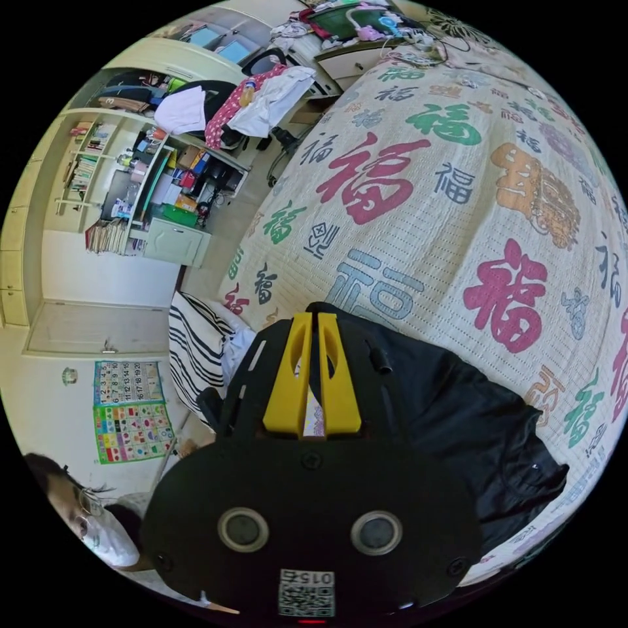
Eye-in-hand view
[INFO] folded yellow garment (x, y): Not in the image
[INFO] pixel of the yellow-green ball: Yellow-green ball not found
[INFO] pixel x=216, y=183 z-depth: 141.2 centimetres
